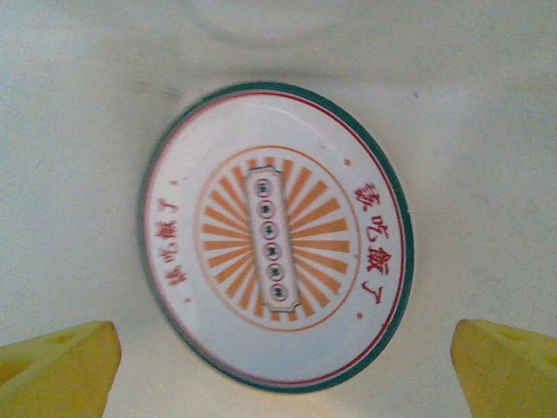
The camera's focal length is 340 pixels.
Q1. how far is the sunburst plate near 279,235 in front of gripper along the direction its pointing
A1. 108mm

Q2. Can you confirm the jaws are lined up with the sunburst plate near 279,235 to within 10mm?
A2. no

